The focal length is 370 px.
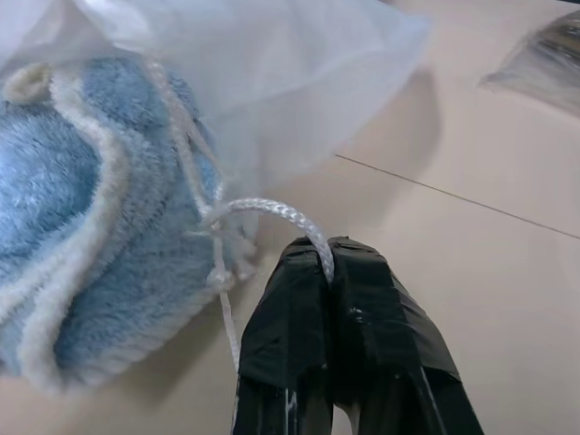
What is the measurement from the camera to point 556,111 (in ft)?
0.86

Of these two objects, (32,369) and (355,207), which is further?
(355,207)

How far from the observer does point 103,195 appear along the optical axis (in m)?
0.09

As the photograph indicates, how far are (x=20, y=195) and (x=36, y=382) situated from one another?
4.5 cm

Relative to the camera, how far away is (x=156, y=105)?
0.329 ft

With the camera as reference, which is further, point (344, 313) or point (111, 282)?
point (111, 282)

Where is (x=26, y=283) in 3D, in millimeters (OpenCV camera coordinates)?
(-62, 16, 85)

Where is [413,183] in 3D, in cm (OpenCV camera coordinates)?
(6.9, -1.9, 20.7)

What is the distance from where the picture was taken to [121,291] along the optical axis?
0.323ft

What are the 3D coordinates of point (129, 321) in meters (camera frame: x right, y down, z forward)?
(-0.045, 0.029, 0.102)

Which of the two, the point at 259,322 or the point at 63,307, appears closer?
the point at 259,322

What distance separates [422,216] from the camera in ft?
0.63

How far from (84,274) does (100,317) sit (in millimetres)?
15

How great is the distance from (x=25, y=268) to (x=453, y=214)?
0.18m

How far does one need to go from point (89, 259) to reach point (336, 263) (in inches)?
2.33

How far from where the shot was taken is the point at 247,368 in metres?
0.06

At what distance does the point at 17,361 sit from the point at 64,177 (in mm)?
45

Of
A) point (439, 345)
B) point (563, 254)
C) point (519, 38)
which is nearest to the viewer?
point (439, 345)

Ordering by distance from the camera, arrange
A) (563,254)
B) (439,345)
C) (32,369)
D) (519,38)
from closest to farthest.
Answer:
1. (439,345)
2. (32,369)
3. (563,254)
4. (519,38)

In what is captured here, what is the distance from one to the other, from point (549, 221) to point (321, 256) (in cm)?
17.5

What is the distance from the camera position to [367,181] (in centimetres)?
20.5

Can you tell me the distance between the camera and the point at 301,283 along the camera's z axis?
6.9 cm

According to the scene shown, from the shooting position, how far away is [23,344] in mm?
83
